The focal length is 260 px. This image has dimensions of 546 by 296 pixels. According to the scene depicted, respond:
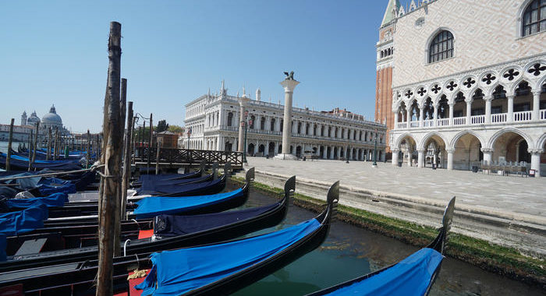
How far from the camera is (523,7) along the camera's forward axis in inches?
565

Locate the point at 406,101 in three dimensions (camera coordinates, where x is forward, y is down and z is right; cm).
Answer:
(2011, -362, 1044)

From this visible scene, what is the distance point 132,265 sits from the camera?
256 cm

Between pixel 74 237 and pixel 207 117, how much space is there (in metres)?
37.3

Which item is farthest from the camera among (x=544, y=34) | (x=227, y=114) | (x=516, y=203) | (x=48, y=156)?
(x=227, y=114)

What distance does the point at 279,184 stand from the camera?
939 centimetres

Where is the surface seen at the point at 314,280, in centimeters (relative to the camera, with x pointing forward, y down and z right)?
(341, 176, 55)

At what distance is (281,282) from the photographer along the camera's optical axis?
11.0 feet

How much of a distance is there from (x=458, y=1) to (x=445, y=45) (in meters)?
2.74

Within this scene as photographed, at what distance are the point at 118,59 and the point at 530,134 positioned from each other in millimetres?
19094

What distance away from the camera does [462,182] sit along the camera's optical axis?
30.8 feet

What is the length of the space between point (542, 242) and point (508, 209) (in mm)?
1285

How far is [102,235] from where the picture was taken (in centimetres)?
201

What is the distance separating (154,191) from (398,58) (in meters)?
21.7

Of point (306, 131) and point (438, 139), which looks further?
point (306, 131)

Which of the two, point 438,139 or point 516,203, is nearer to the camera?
point 516,203

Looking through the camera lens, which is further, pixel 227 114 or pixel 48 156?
pixel 227 114

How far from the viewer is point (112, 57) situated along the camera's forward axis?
214cm

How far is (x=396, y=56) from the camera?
21562 mm

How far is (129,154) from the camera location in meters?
6.29

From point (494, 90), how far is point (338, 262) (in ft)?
57.5

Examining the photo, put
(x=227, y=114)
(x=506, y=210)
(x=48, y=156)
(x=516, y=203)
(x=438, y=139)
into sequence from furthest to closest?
(x=227, y=114) > (x=438, y=139) > (x=48, y=156) > (x=516, y=203) > (x=506, y=210)

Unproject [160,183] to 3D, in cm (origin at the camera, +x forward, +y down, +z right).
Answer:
(799, 110, -350)
